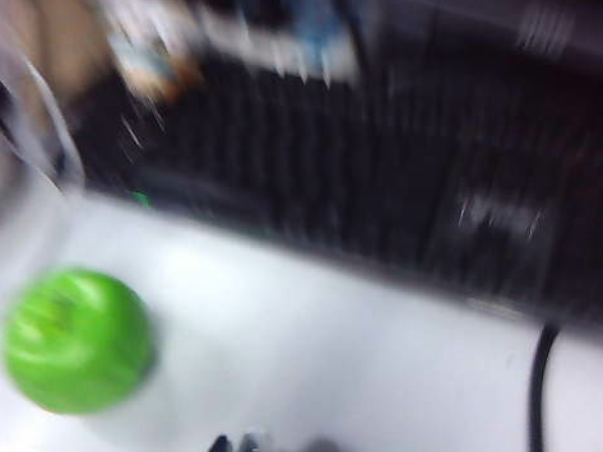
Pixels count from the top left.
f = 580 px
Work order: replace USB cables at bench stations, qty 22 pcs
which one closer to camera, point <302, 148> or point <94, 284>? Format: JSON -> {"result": "point <94, 284>"}
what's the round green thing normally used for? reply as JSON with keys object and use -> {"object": "green apple, possibly a toy", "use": "eating if real, play or display if a toy"}
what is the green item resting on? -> on a white surface
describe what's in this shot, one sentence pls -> A blurry view of a white surface with a shiny green apple-like object at the left, a long black keyboard-like object behind it, and a black cable at the lower right.
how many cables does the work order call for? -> The work order calls for 22 pcs.
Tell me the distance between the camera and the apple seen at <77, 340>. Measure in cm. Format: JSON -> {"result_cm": 30.6}
